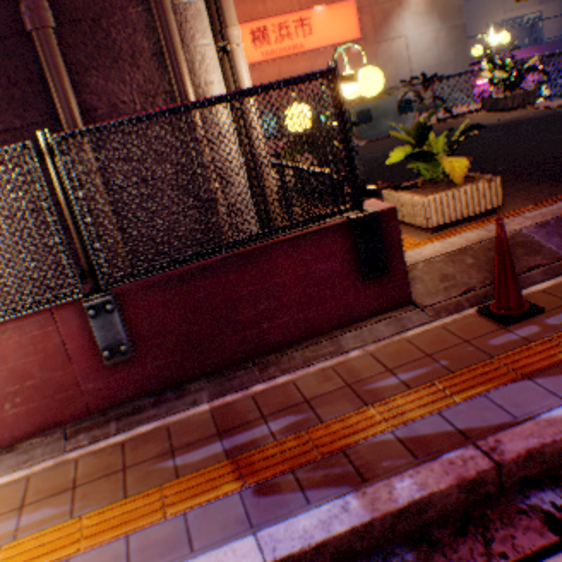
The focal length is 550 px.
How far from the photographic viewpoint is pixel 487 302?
4.99m

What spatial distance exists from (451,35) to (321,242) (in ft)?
77.2

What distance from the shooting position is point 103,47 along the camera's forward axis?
5187mm

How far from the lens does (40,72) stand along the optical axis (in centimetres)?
509

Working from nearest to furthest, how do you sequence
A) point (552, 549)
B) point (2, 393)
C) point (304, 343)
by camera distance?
point (552, 549) < point (2, 393) < point (304, 343)

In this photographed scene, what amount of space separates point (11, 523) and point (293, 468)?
6.13ft

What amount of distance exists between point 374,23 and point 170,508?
23.9 m

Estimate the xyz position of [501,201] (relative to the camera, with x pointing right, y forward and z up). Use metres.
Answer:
(2.66, 6.67, 0.98)

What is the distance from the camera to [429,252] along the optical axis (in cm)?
582

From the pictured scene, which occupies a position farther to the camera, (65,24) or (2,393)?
(65,24)

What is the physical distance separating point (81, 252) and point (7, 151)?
0.89 metres

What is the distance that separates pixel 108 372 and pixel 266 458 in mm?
1646

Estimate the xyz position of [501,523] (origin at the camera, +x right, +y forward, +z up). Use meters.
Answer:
(1.17, 2.99, -1.28)

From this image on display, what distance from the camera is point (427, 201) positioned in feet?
21.0

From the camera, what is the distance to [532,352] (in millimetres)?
4062

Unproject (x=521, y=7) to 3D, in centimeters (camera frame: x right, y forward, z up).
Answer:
(2309, 5242, 2637)

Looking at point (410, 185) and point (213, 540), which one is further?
point (410, 185)

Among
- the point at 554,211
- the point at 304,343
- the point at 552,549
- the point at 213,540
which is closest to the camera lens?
the point at 552,549

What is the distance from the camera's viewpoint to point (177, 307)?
4530 mm

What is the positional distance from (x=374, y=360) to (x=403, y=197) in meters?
2.96

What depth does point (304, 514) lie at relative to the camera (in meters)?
3.08

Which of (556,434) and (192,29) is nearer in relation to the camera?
(556,434)

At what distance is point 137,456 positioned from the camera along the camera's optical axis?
3.94 m
